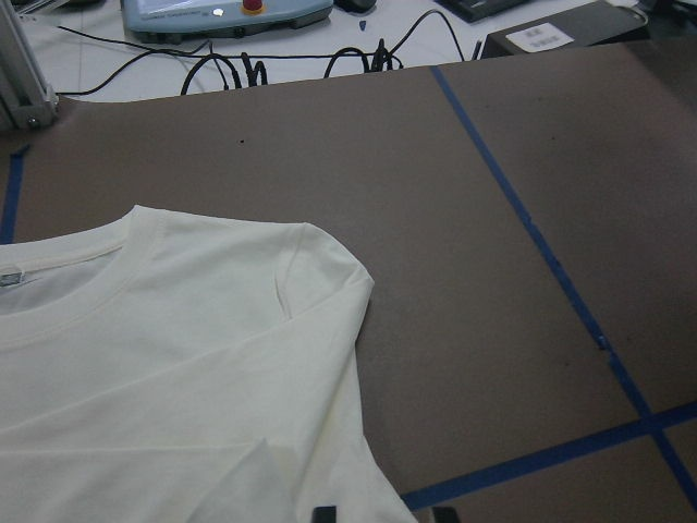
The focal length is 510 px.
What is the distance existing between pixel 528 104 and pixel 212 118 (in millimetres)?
316

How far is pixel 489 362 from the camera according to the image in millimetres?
342

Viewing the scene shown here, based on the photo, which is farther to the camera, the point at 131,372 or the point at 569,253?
the point at 569,253

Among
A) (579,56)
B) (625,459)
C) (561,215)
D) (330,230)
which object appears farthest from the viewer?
(579,56)

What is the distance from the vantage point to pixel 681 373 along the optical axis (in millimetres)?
347

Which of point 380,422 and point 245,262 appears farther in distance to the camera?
point 245,262

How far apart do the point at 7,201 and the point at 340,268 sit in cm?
26.8

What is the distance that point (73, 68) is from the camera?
0.68 m

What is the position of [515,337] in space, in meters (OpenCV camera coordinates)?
(0.117, 0.051, 0.355)

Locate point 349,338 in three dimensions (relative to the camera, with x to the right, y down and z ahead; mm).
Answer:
(0, 50, 341)

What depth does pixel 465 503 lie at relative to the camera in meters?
0.29

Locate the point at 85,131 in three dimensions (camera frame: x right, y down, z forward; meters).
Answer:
(-0.234, -0.118, 0.450)

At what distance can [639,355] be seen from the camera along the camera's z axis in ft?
1.16

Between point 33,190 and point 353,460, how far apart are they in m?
0.33

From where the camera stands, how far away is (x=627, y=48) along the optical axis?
23.57 inches

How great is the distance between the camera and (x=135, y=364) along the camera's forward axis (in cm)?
32.3

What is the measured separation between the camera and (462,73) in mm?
543

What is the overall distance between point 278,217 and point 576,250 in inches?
9.49

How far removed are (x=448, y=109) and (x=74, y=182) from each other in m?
0.35

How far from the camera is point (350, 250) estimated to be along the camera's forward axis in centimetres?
39.2

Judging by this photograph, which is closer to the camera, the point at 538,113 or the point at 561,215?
the point at 561,215

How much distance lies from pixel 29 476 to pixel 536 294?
1.130 feet

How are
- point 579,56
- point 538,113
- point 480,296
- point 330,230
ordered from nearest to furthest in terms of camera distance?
point 480,296, point 330,230, point 538,113, point 579,56
